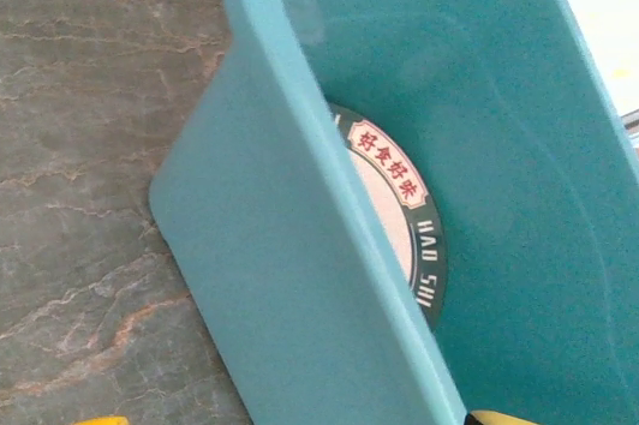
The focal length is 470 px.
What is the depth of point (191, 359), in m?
0.29
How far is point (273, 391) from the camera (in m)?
0.25
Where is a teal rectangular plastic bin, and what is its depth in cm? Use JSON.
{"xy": [556, 333], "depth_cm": 32.5}
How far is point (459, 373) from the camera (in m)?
0.40
